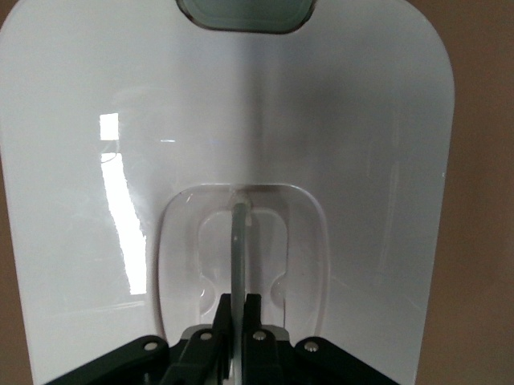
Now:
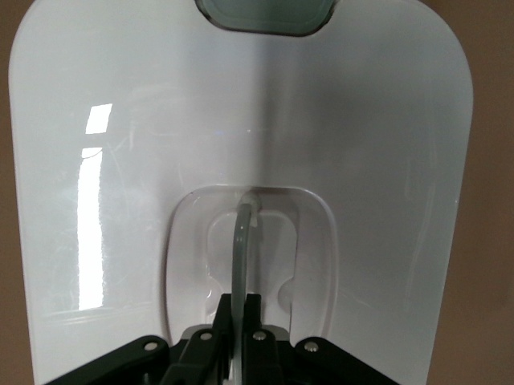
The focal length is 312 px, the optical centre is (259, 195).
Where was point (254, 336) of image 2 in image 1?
on the gripper
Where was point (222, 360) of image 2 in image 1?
on the gripper
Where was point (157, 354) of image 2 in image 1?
on the gripper
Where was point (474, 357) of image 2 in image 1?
[467, 335]
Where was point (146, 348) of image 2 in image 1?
on the gripper
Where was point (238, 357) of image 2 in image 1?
on the gripper
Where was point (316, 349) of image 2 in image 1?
on the gripper
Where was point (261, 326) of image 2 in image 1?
on the gripper
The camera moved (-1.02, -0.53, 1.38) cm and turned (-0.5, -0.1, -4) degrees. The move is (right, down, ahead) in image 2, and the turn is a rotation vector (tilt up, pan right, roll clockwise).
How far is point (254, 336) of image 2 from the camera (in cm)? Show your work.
Match in image 1: it moves with the camera, so can't triangulate
Estimated depth: about 11.7 cm
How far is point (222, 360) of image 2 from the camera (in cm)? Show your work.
Match in image 1: it moves with the camera, so can't triangulate
Estimated depth: about 12.1 cm
